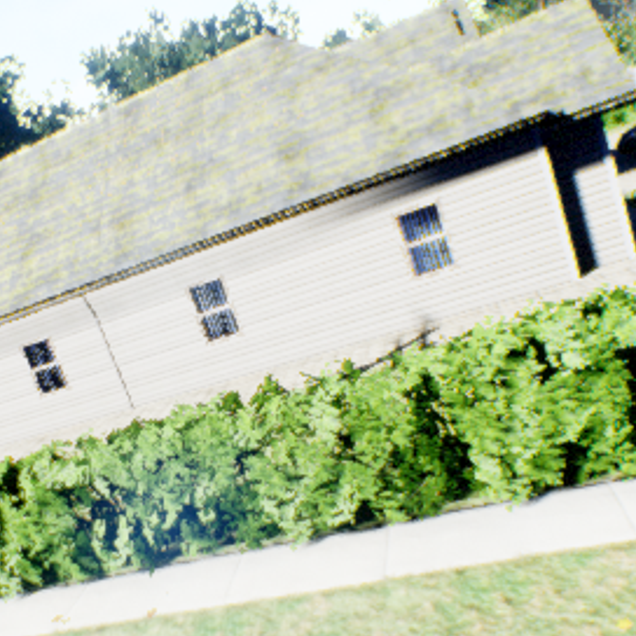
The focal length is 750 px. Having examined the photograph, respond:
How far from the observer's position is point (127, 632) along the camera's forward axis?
780 cm

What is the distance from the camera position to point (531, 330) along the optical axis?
8.75m

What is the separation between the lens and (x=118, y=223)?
1895 cm

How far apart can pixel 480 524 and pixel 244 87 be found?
49.9ft

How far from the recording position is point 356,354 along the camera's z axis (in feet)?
55.5

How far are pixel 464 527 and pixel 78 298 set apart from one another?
13046 mm

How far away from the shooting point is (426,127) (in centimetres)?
1699

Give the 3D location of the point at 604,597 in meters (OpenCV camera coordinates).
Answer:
(2.23, 2.27, 6.43)

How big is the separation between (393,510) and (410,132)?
417 inches

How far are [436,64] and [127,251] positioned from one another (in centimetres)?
831

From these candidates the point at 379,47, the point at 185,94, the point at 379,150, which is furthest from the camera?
the point at 379,47

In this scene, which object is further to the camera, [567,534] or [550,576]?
[567,534]

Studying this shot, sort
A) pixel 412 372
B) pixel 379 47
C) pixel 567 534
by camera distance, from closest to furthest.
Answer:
pixel 567 534 < pixel 412 372 < pixel 379 47

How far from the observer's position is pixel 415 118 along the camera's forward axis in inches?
681

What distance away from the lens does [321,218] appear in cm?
1728

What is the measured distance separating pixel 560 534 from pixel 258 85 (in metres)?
15.5

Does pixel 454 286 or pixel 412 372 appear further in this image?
pixel 454 286

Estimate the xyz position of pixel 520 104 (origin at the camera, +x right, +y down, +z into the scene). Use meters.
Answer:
(3.79, -4.16, 16.43)

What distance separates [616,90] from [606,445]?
33.7 ft

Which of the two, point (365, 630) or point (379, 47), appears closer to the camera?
point (365, 630)

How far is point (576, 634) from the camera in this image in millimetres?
6067

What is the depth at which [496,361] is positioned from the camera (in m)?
8.07

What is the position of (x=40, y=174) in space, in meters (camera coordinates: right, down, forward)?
(-8.36, -4.34, 21.73)
